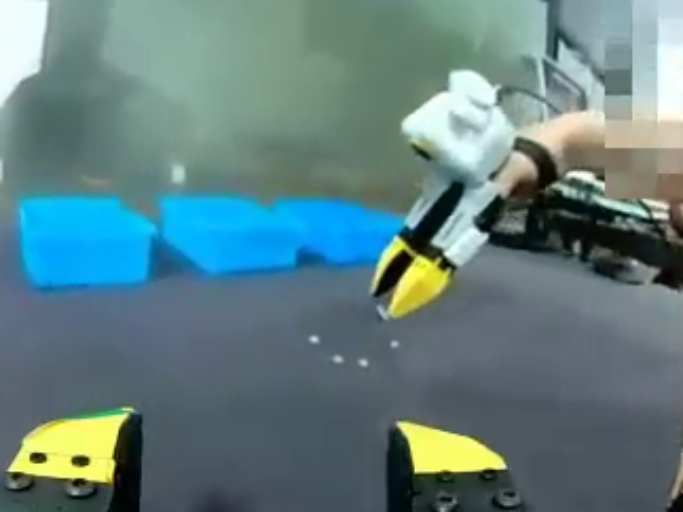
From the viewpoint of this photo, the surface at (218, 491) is 0.163 metres away.
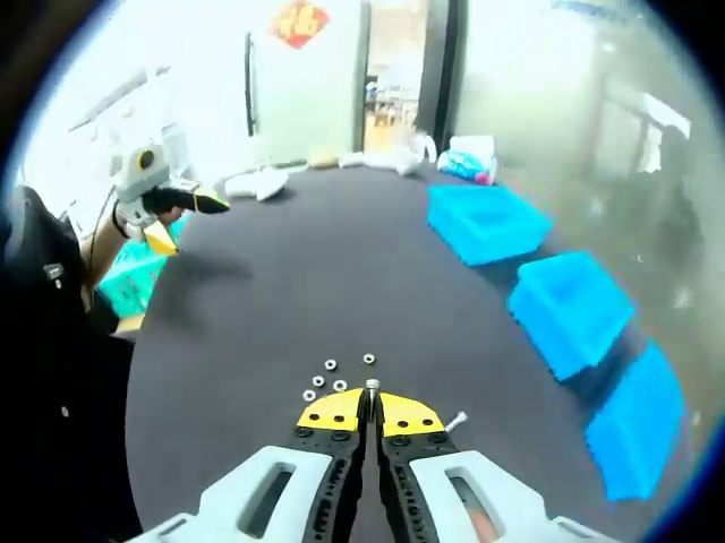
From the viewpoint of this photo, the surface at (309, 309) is 0.219 metres away.
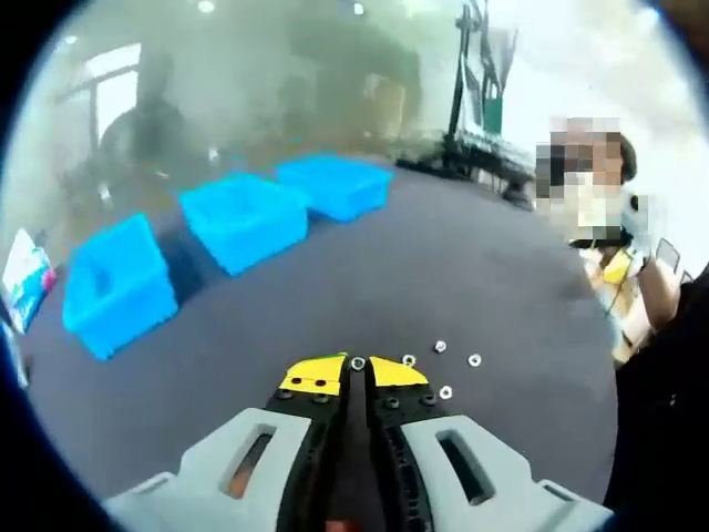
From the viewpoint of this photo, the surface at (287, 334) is 0.165 metres away.
